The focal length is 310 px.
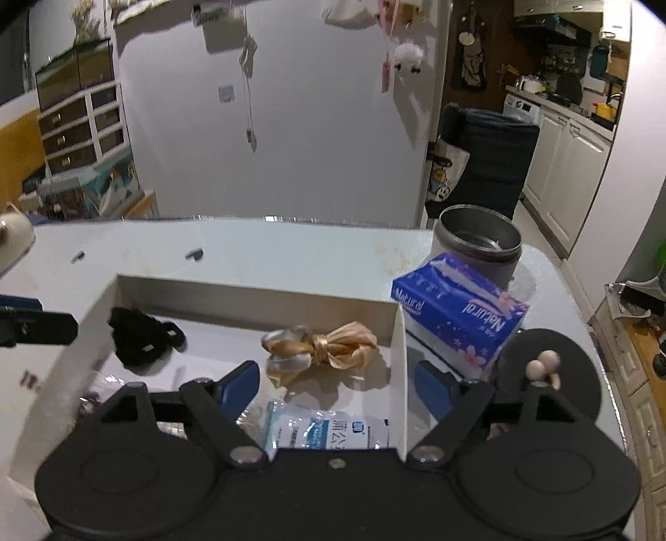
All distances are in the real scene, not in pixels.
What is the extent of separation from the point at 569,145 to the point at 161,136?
222.3cm

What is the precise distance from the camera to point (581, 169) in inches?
51.83

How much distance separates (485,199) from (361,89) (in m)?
0.62

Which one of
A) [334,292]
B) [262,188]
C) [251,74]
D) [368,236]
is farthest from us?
[262,188]

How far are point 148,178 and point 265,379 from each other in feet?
4.06

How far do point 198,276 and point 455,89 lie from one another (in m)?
3.06

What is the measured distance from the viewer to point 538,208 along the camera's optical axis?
1926mm

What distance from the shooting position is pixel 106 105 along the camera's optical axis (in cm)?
75.1

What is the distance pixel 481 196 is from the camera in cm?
106.7

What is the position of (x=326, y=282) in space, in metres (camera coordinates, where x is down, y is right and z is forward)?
(-0.008, -0.015, 0.369)

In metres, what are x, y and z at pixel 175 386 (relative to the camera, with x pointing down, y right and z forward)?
(0.093, -0.157, 0.256)

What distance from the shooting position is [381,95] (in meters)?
0.82

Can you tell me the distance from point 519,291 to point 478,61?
3.01 m

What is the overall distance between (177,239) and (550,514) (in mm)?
508

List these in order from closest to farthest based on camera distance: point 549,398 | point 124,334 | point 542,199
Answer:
point 549,398 < point 124,334 < point 542,199

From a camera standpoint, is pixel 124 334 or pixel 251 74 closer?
pixel 124 334

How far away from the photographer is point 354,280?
371 millimetres

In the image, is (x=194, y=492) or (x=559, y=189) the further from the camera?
(x=559, y=189)

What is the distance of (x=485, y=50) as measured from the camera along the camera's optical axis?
6.689 ft

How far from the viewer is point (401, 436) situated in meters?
0.19

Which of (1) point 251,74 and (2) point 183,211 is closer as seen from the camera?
(1) point 251,74

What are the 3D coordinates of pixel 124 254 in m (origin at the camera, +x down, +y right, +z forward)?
(-0.056, -0.347, 0.410)

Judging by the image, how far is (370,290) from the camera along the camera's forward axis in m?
0.36
